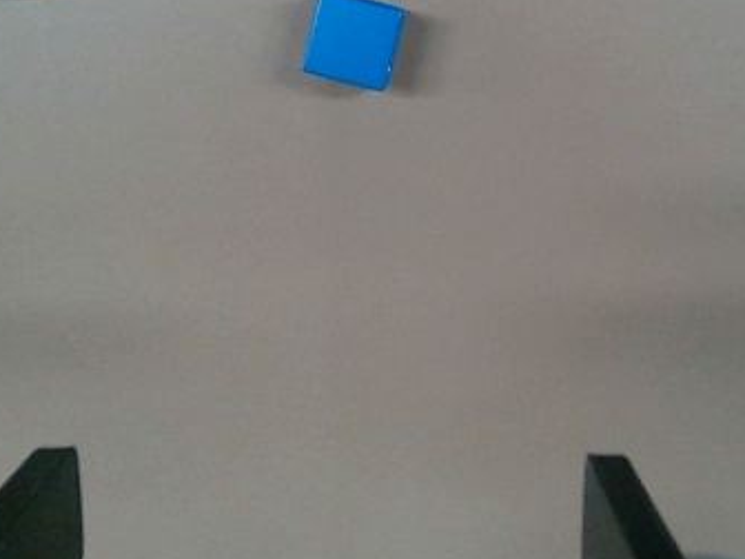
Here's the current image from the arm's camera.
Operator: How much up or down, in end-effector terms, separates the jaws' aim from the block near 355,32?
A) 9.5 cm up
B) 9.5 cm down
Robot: A) 9.5 cm up
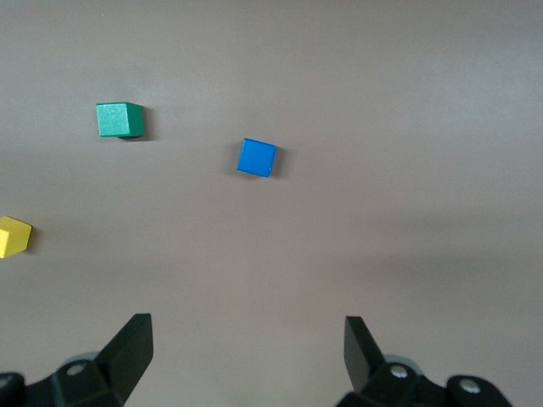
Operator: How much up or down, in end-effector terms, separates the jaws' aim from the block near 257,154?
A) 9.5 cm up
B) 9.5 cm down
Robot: A) 9.5 cm up
